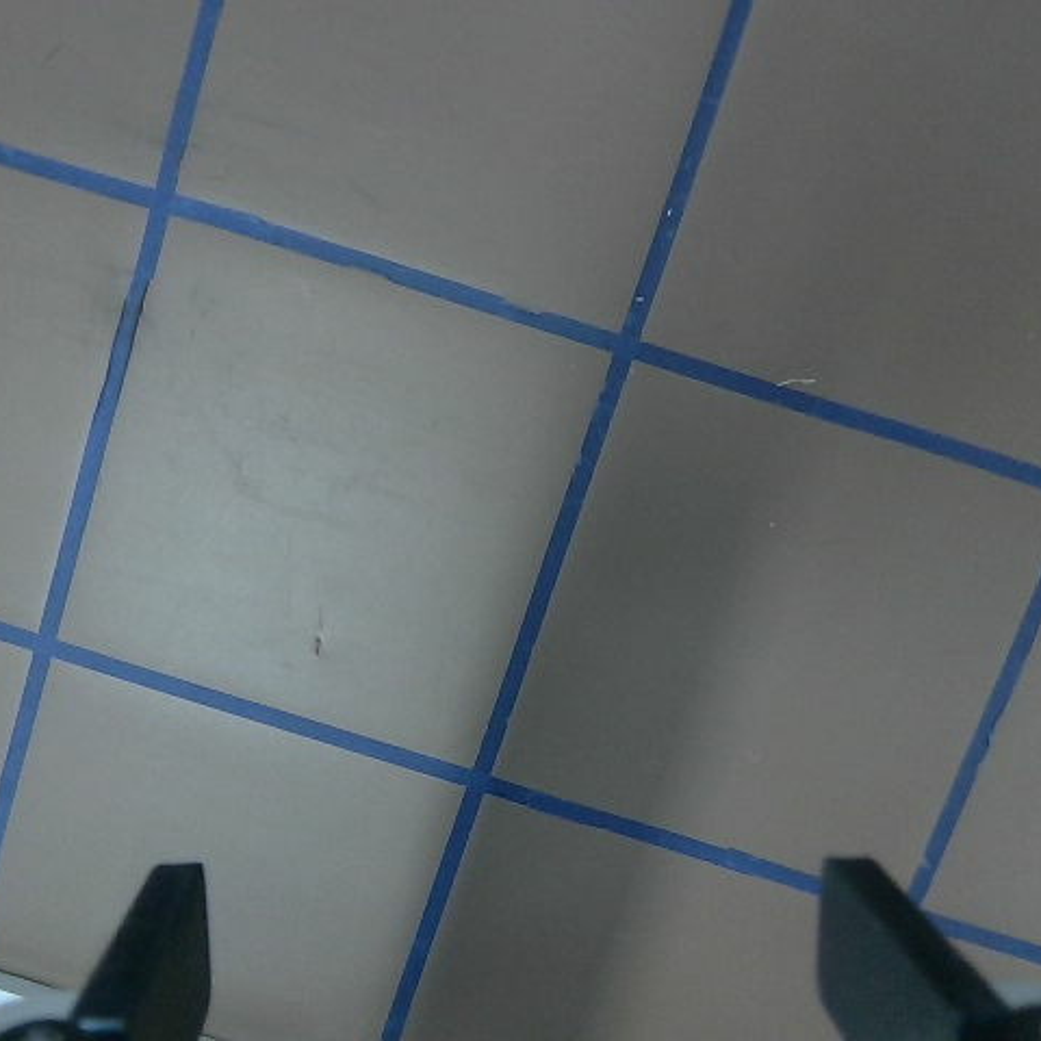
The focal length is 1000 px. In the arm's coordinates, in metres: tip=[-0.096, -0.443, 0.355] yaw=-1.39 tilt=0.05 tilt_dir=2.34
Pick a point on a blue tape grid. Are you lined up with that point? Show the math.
Blue tape grid: pixel (165, 204)
Going straight down, the gripper lands at: (482, 542)
Gap right in the image ~ -0.156 m
Gap up in the image ~ 0.170 m
Image right, in the arm's axes = (cos(yaw), sin(yaw)) = (cos(-1.39), sin(-1.39)) = (0.180, -0.984)
Image up, in the arm's axes = (-sin(yaw), cos(yaw)) = (0.984, 0.180)
Move = gap right * image right + gap up * image up = -0.156 * (0.180, -0.984) + 0.170 * (0.984, 0.180) = (0.139, 0.184) m
Target = tip + move = (-0.096, -0.443) + (0.139, 0.184) = (0.043, -0.259) m
Length of the move = sqrt(0.139**2 + 0.184**2) = 0.231 m
Lined up (within 0.02 m)? 0.231 >= 0.02, so no
